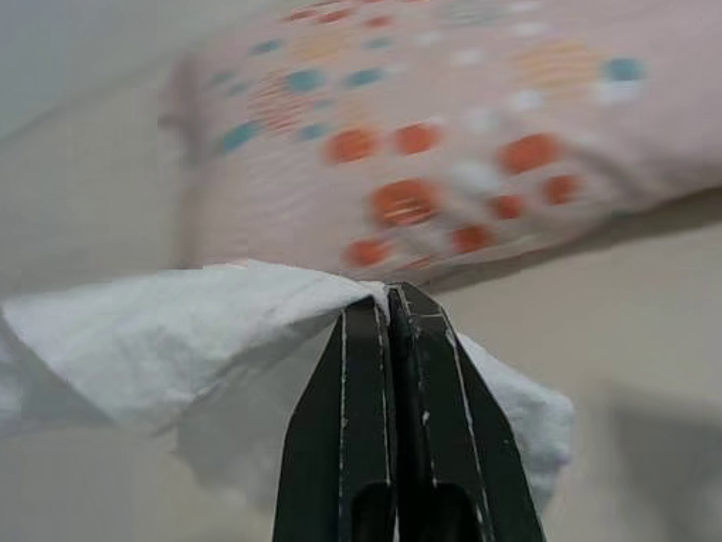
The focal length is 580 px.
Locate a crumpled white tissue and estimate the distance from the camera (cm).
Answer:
(142, 348), 9.8 cm

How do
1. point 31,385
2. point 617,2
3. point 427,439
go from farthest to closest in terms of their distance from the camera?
point 617,2 → point 31,385 → point 427,439

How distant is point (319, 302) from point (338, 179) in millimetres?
294

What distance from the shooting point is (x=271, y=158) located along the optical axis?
40.4 cm

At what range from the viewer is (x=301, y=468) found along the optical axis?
2.70 inches

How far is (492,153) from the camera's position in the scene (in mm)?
382

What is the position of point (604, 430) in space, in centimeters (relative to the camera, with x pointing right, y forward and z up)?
(15.9, 38.0, -10.4)

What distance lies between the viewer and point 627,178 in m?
0.392

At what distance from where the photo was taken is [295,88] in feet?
1.415

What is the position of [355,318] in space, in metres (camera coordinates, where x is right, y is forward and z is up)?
(-0.001, 0.092, -0.008)

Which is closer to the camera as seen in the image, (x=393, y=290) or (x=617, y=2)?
(x=393, y=290)

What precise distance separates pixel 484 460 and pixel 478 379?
0.013 meters

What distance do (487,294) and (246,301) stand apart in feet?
1.186

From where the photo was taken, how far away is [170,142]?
0.658 m

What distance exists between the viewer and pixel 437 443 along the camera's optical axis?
70 mm

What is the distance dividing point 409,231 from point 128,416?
30.3 centimetres

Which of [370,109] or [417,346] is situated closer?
[417,346]

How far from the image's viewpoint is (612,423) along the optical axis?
0.382 m
